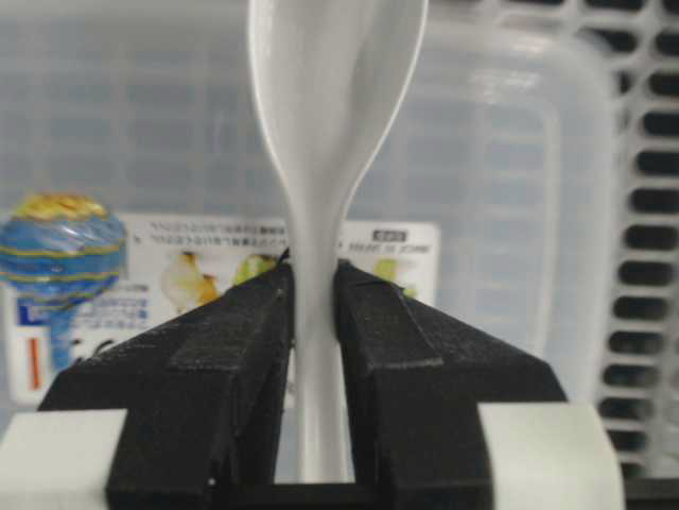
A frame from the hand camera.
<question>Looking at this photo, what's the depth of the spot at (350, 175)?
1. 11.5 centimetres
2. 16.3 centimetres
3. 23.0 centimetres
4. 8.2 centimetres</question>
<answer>2.</answer>
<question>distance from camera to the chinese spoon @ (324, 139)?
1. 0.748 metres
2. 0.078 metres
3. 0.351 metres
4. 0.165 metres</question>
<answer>4.</answer>
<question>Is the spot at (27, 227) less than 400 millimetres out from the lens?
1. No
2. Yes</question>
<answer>2.</answer>
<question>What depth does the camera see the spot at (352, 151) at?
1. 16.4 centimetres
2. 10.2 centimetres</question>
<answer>1.</answer>
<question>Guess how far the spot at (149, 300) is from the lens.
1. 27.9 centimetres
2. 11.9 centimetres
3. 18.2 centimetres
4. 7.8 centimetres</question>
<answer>3.</answer>
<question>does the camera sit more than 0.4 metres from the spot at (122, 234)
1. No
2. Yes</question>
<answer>1.</answer>
